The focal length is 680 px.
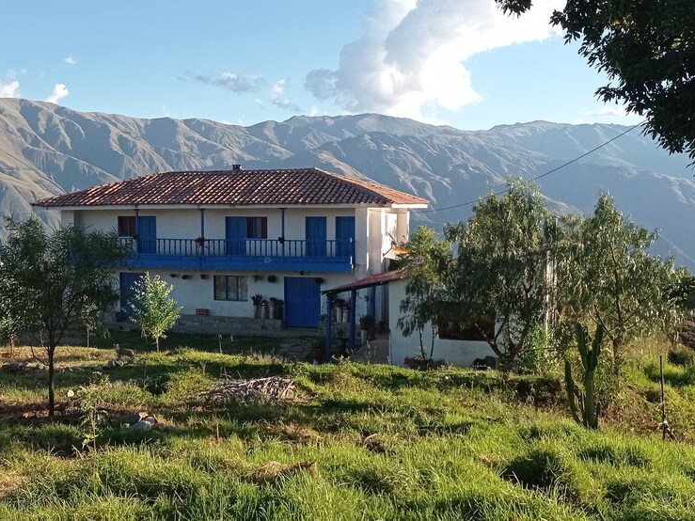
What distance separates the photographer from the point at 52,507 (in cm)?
569

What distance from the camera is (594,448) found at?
8.24m

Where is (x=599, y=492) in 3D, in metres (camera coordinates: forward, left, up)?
(6.62, -2.38, -2.20)

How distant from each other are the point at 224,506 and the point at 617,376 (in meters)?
10.2

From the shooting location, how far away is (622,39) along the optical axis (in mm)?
10979

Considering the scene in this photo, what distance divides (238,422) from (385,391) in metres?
3.76

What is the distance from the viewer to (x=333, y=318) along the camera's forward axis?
26.1 m

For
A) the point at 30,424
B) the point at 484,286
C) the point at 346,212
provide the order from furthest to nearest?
the point at 346,212 → the point at 484,286 → the point at 30,424

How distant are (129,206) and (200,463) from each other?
23.0 metres

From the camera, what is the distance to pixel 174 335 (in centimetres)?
2668

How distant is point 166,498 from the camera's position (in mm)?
5969

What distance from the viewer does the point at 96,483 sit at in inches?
249

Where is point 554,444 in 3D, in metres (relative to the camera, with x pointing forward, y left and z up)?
(8.00, -2.37, -2.12)

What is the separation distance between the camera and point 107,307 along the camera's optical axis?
35.7 feet

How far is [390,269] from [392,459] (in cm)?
2073

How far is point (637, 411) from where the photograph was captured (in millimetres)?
14580

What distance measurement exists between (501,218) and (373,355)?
8837 millimetres

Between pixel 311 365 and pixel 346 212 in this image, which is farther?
pixel 346 212

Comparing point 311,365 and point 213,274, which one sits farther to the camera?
point 213,274

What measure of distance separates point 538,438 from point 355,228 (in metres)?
17.9

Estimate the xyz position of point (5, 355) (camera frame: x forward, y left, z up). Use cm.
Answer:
(1837, 960, -268)

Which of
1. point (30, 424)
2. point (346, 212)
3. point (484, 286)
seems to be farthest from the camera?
point (346, 212)

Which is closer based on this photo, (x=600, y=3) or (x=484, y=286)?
(x=600, y=3)
